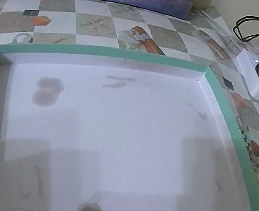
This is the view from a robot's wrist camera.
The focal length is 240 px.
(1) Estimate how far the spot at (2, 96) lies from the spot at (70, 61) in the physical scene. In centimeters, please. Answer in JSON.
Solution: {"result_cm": 9.6}
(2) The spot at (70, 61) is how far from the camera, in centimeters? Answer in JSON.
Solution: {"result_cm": 29.4}
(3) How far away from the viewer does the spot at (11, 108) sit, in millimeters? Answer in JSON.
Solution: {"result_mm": 230}
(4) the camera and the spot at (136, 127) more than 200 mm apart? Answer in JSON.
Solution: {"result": true}
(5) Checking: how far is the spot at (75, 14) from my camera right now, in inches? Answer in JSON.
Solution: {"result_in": 15.1}
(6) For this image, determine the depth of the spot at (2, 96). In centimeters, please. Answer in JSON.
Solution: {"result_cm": 23.6}
